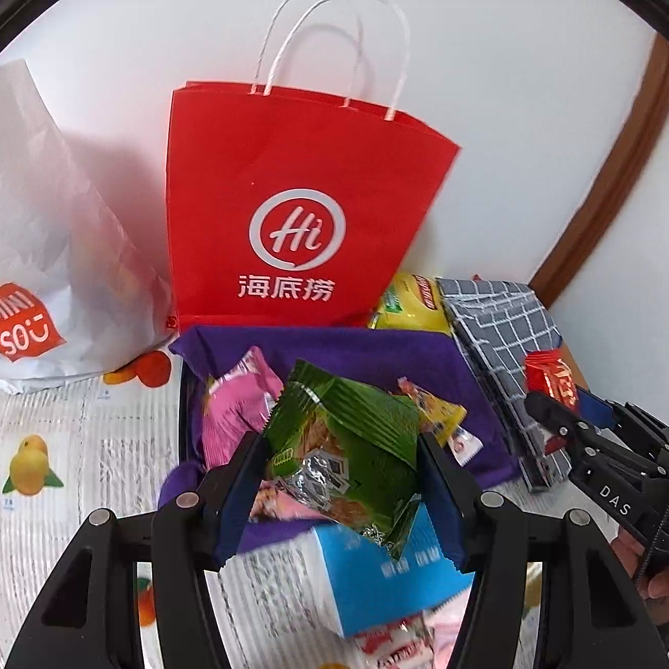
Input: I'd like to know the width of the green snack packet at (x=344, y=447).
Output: 5.6 centimeters
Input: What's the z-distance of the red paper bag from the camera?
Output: 23.8 centimeters
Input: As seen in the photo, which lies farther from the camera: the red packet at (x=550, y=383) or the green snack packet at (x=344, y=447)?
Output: the red packet
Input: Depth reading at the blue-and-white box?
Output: 18.4 centimeters
